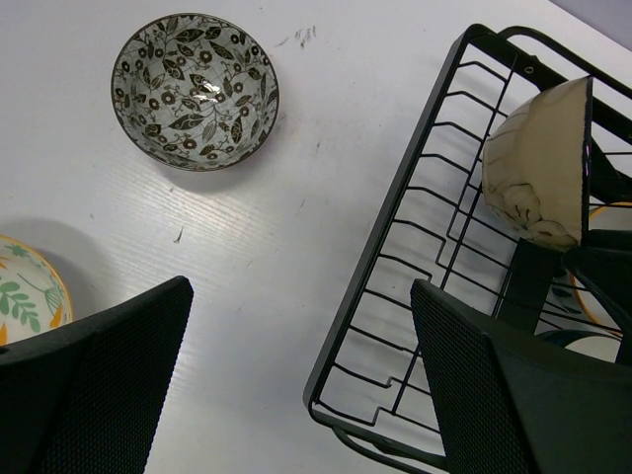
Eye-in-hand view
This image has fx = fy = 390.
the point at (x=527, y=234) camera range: 25 centimeters
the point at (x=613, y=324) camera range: 31 centimeters
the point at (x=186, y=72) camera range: 32 centimeters
